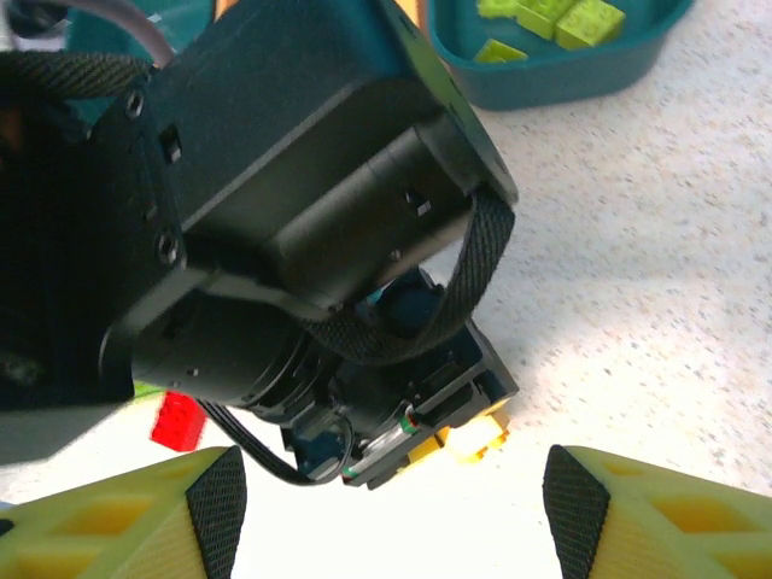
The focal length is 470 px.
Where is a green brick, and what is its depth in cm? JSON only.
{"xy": [491, 48], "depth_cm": 34.8}
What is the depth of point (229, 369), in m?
0.133
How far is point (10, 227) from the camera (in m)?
0.088
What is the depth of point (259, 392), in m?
0.145
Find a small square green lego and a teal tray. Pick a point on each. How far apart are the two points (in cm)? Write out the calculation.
Small square green lego: at (594, 23), depth ≈ 32.7 cm
Teal tray: at (556, 75), depth ≈ 29.8 cm
Offset across the image ≈ 6.2 cm
Depth offset = 32.7 - 29.8 = 2.9 cm
Distance = √(offset across the image² + depth offset²) = √(6.2² + 2.9²) = 6.8 cm
